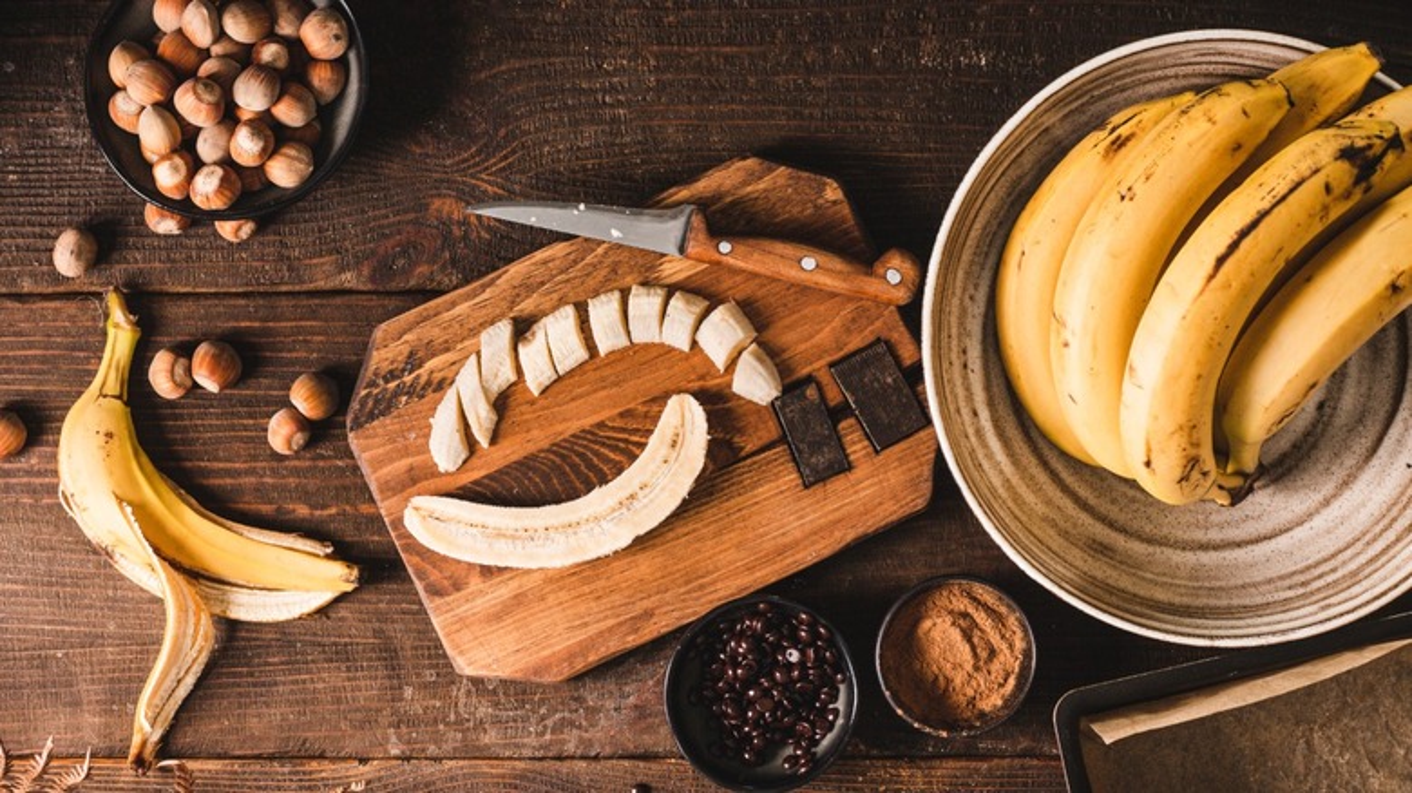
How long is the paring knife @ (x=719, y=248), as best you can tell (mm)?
213

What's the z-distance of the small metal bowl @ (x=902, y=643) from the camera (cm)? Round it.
69

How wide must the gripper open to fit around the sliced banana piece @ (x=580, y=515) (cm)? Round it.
3

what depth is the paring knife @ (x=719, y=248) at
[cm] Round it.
68

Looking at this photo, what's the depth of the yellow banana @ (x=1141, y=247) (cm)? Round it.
54

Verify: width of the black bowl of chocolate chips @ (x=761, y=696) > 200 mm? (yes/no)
no

